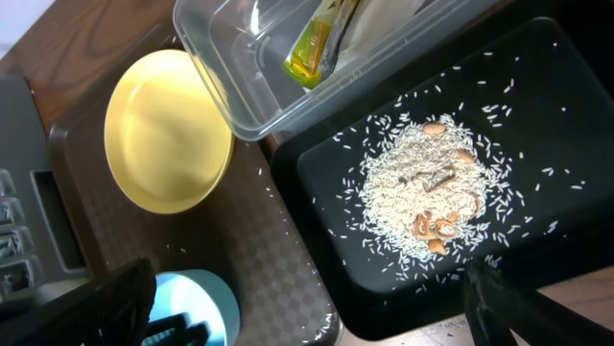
Question: Which way is the yellow plate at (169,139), left or right of the gripper jaws? Reply in plain English.
Answer: Should be left.

Question: To center the gripper on the black tray at (561,138), go left or right? Reply in plain English.
Answer: My answer: right.

Question: How far is the brown serving tray at (233,238) beyond where the jaws currently end, along the gripper axis? Report lengths in cm. Reply in plain English.
Answer: Close to 21.1 cm.

Question: Would lining up on the brown serving tray at (233,238) mean heading right? Yes or no?
Answer: No.

Question: Estimate the distance between the camera and the black tray at (561,138). Report lengths in cm. Reply in plain English.
Answer: It's about 23.6 cm away.

